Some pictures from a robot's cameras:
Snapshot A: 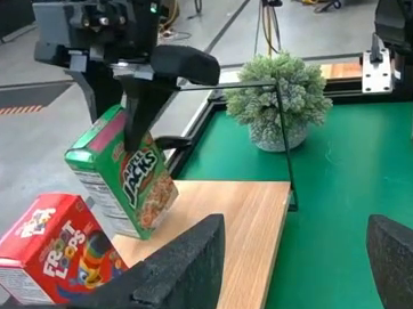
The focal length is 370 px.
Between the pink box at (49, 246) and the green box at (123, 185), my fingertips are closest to the pink box.
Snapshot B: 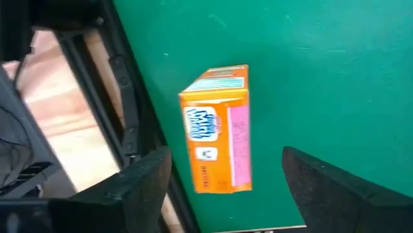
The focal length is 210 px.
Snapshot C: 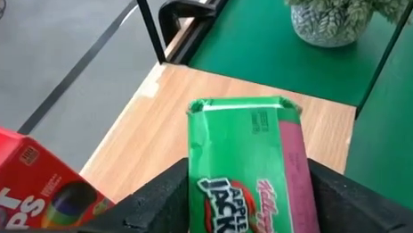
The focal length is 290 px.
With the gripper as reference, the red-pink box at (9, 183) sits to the left.
